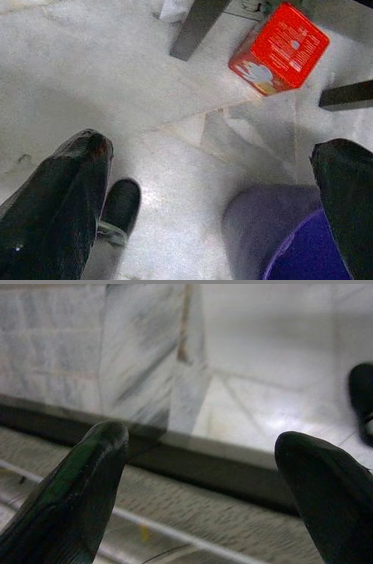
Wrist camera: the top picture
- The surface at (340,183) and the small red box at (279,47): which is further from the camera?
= small red box at (279,47)
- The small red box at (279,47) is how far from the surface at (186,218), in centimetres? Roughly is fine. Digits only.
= 37
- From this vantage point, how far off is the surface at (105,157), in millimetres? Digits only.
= 93
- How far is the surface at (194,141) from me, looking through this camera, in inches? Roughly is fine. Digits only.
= 25
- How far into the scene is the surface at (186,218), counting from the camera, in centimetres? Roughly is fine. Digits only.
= 63
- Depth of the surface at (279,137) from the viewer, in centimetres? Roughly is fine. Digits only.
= 67
